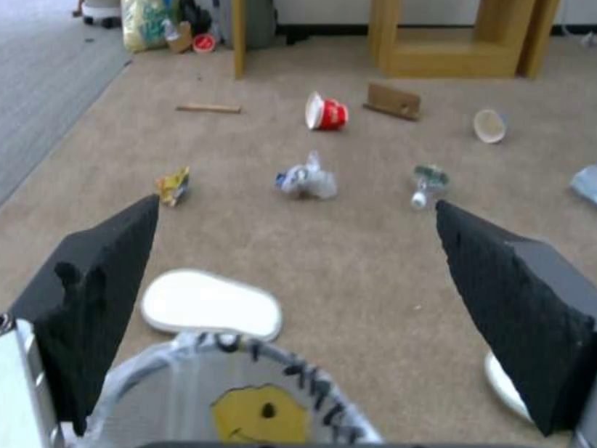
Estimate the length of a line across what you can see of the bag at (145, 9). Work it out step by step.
Physical size ≈ 23.9 cm
Edge pixels: (121, 11), (165, 8)
Size in pixels = √((165 - 121)² + (11 - 8)²) = 44 px
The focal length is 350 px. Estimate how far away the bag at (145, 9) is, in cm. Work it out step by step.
Distance from the camera = focal length × physical size / size in pixels = 350 × 23.9 / 44 = 190.1 cm
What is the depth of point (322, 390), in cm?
26.9
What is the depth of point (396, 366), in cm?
58.9
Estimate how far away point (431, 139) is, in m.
1.151
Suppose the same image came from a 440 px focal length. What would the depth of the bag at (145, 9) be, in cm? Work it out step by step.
Distance from the camera = focal length × physical size / size in pixels = 440 × 23.9 / 44 = 239.0 cm
